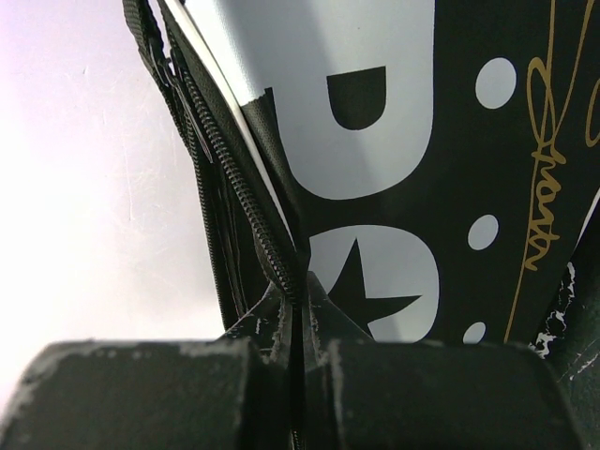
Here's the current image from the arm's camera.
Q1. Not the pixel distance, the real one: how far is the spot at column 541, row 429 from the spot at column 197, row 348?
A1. approx 30mm

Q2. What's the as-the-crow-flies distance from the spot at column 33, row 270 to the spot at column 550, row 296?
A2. Estimated: 878mm.

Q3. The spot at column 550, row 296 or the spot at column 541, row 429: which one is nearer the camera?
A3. That would be the spot at column 541, row 429.

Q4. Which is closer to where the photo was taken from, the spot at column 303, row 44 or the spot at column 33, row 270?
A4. The nearer one is the spot at column 303, row 44.

